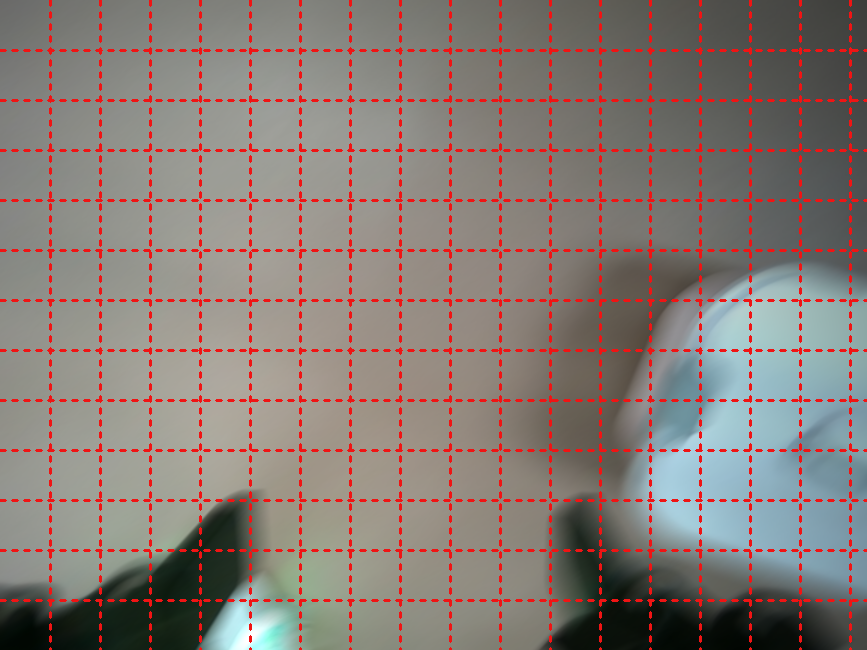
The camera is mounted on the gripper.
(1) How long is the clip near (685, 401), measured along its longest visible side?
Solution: Roughly 67 millimeters
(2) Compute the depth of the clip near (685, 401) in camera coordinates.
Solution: Roughly 404 millimeters
